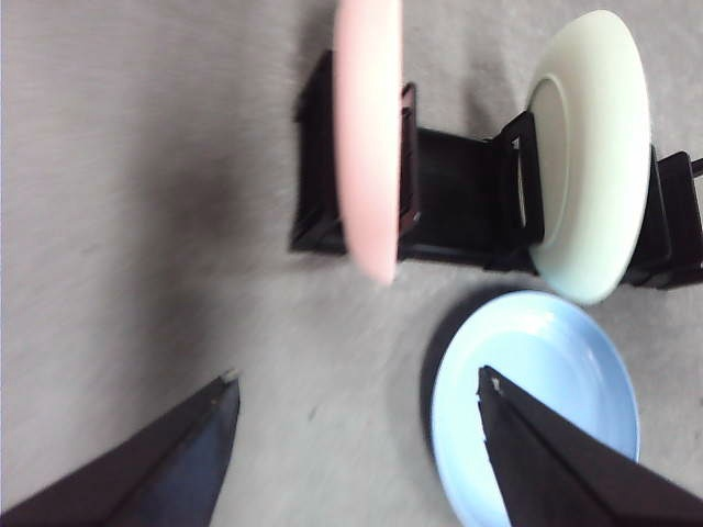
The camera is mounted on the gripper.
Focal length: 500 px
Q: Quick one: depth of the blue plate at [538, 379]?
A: ~16.6in.
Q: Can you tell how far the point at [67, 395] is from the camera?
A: ~11.6in.
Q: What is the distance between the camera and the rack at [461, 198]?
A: ~17.0in.
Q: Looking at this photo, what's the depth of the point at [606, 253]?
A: ~11.7in.
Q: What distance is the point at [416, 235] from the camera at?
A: ~15.8in.
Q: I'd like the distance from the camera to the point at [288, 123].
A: ~15.5in.
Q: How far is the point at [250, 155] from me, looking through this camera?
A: ~14.8in.
